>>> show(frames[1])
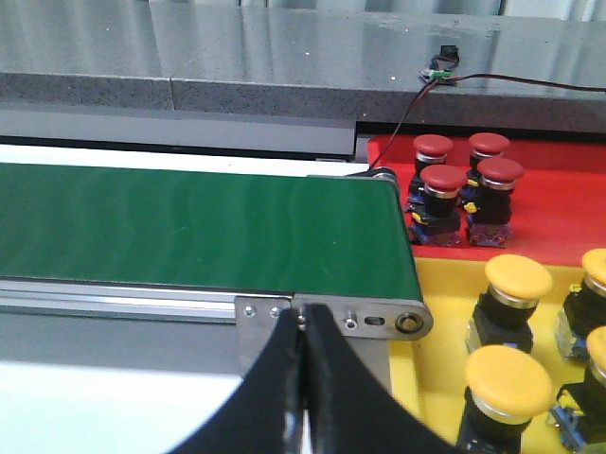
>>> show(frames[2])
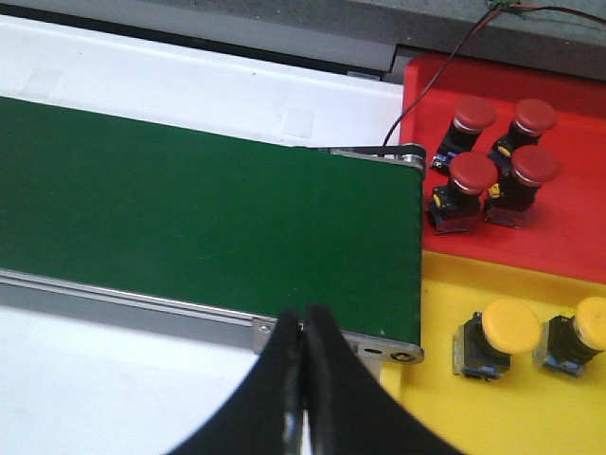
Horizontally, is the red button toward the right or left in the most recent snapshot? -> right
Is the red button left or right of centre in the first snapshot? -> right
